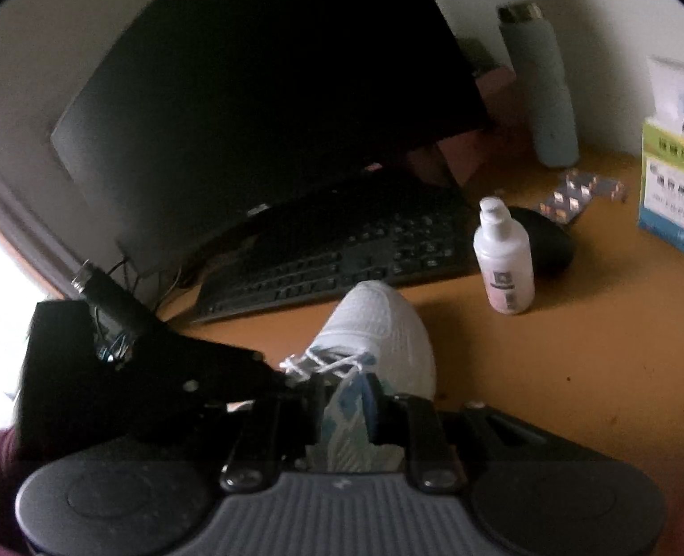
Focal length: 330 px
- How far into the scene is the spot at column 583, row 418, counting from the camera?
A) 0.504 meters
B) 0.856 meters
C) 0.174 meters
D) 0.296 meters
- C
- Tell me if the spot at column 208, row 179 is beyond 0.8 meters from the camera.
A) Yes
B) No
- B
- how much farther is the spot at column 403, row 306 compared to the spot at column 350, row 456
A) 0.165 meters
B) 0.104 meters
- B
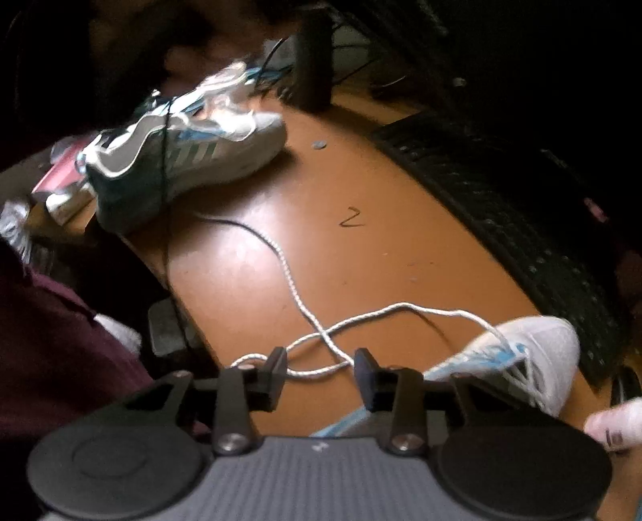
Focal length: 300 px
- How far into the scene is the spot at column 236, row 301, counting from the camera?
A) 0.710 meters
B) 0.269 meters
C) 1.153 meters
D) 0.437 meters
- B
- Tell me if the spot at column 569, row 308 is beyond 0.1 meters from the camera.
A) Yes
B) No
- A
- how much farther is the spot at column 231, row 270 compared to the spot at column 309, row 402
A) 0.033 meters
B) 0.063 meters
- B
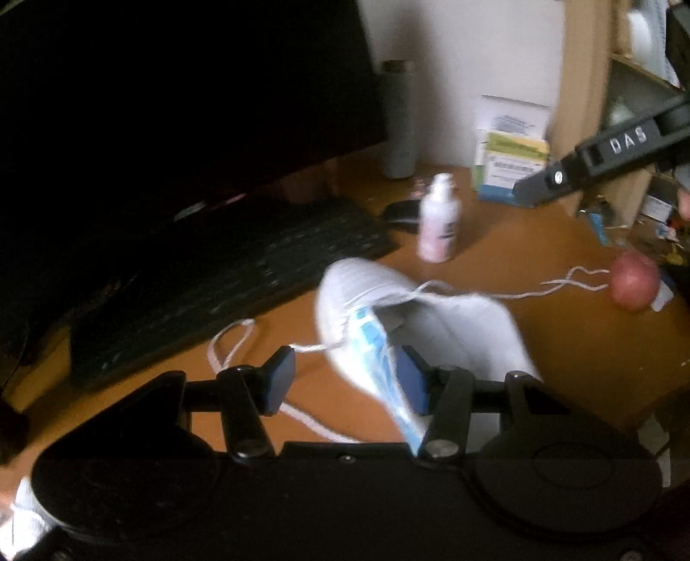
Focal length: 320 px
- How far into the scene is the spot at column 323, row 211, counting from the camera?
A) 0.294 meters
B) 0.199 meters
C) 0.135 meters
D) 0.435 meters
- D
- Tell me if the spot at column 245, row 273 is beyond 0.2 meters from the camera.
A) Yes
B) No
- A
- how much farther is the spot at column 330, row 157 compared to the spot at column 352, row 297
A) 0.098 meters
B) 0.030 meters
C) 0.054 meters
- A
